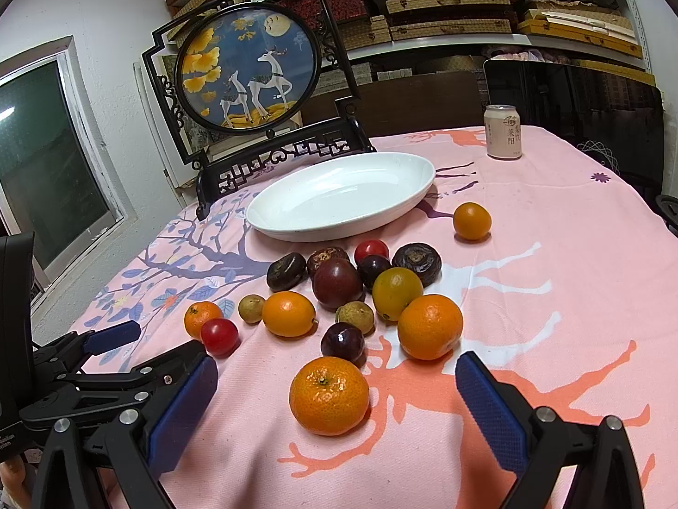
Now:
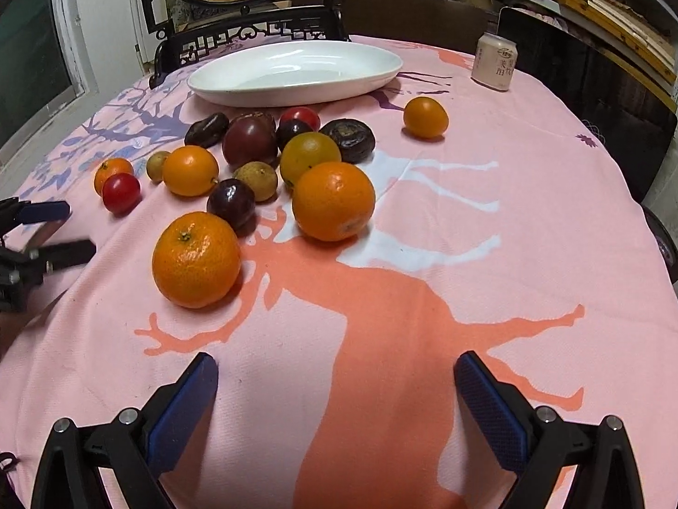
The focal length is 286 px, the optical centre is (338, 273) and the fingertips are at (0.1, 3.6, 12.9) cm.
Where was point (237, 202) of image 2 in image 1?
[351, 342]
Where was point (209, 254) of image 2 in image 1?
[350, 392]
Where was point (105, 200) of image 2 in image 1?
[207, 344]
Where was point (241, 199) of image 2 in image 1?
[354, 340]
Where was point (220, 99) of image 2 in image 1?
[286, 237]
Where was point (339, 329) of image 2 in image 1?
[458, 426]
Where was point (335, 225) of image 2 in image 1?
[439, 347]
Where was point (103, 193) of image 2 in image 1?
[202, 338]
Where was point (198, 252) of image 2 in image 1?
[339, 393]
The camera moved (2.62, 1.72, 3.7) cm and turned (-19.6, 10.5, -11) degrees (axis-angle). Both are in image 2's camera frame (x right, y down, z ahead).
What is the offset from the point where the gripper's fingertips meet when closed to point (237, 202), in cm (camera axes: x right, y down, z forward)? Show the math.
Match in image 1: (351, 342)
Lens distortion: too large to triangulate
Depth by eye ≈ 13.8 cm
Right of the camera ≈ -5.2 cm
Down from the camera ≈ -3.7 cm
From the fingertips = (right, down, depth) - fingertips = (-5.2, -3.7, 13.8) - (0.1, 3.6, 12.9) = (-5.3, -7.3, 0.9) cm
Between the fingers? no
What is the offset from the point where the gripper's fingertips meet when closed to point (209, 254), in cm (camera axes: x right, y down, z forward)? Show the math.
Match in image 1: (350, 392)
Lens distortion: too large to triangulate
Depth by eye ≈ 11.1 cm
Right of the camera ≈ -5.4 cm
Down from the camera ≈ -0.8 cm
From the fingertips = (right, down, depth) - fingertips = (-5.4, -0.8, 11.1) - (0.1, 3.6, 12.9) = (-5.5, -4.4, -1.8) cm
Between the fingers? no
